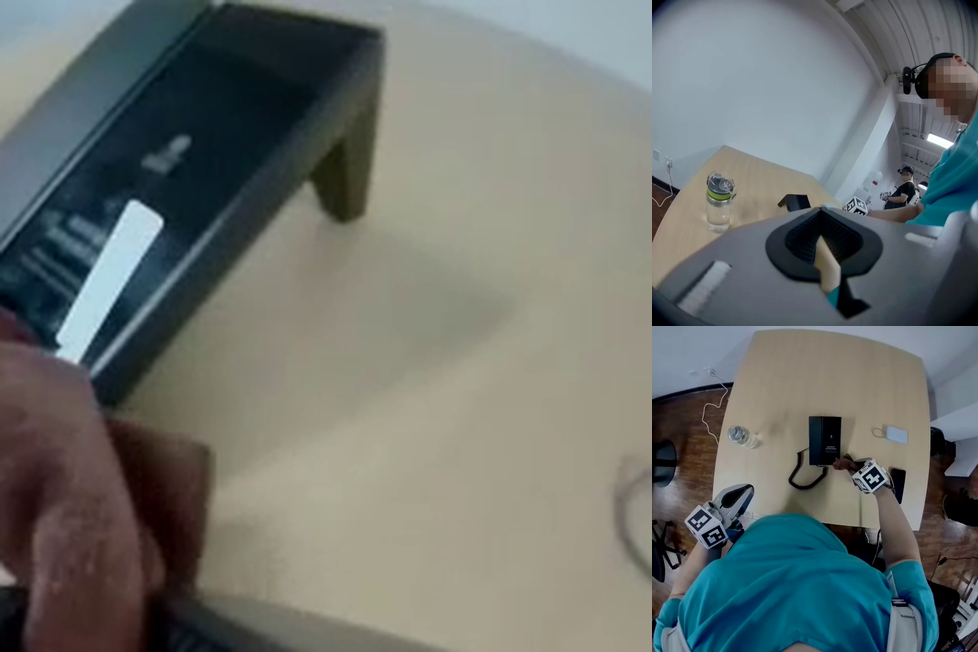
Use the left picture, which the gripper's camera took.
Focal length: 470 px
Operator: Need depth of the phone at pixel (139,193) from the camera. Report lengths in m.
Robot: 0.149 metres
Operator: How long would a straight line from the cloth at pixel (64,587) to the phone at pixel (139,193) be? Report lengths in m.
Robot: 0.125 metres
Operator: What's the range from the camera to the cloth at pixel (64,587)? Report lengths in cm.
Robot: 7.0 centimetres
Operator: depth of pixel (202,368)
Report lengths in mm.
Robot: 178 millimetres
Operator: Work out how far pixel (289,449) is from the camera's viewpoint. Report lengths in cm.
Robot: 16.3 centimetres
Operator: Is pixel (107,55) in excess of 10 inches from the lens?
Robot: No
